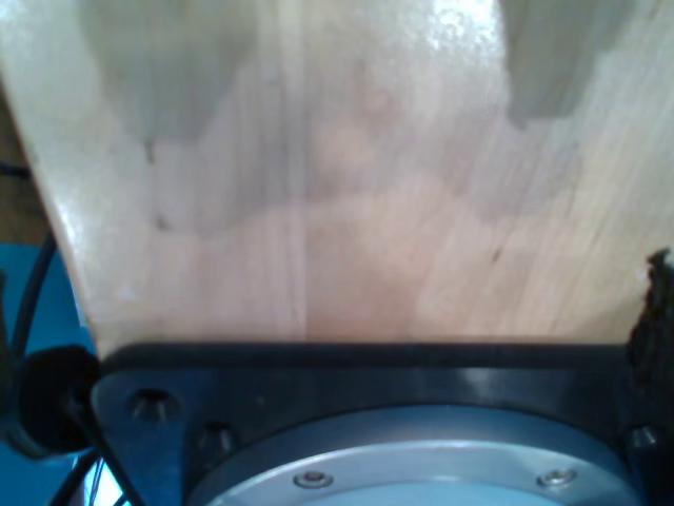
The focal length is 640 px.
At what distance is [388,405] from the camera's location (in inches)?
5.52

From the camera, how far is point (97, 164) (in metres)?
0.10

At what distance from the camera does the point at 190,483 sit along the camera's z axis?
160mm

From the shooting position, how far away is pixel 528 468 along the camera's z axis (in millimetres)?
142

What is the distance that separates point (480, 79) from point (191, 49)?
4.2 centimetres

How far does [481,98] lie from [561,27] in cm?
1.4

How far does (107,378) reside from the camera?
13.3 centimetres

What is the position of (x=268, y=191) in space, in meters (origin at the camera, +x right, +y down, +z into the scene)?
(-0.011, -0.011, 0.108)

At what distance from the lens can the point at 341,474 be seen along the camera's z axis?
0.14 m

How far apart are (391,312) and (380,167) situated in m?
0.04

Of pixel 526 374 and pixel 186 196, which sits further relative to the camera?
pixel 526 374

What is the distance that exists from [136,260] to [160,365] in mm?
25

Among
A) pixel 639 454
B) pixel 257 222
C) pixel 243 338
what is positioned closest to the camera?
pixel 257 222

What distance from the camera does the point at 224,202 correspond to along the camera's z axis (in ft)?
0.36

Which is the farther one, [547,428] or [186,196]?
[547,428]

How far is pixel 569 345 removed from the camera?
0.450 ft

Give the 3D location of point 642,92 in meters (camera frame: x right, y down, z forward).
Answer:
(0.047, -0.025, 0.098)

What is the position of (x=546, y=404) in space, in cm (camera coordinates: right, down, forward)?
(4.6, 3.2, 14.2)

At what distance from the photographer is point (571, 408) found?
14.3 centimetres

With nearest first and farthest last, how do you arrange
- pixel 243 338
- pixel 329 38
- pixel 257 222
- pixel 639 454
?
pixel 329 38
pixel 257 222
pixel 243 338
pixel 639 454

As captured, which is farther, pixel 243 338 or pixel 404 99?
pixel 243 338

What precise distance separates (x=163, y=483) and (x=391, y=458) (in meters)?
0.06
